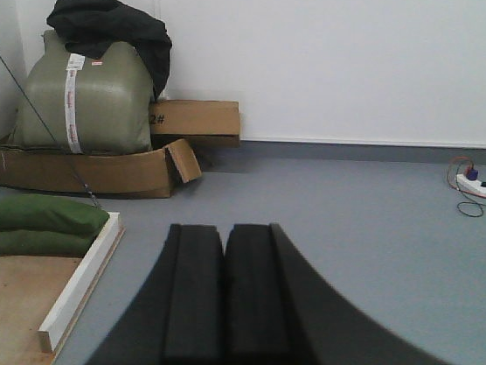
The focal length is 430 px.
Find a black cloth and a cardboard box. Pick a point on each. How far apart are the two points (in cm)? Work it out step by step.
Black cloth: pixel (93, 21), depth ≈ 201.0 cm
Cardboard box: pixel (208, 123), depth ≈ 215.9 cm
Difference in the image plane ≈ 70.1 cm
Depth difference = 215.9 − 201.0 = 14.9 cm
Distance = √(difference in the image plane² + depth difference²) = √(70.1² + 14.9²) = 71.7 cm
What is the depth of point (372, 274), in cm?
151.8
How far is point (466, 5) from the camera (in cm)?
213.9
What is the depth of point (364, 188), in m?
2.138
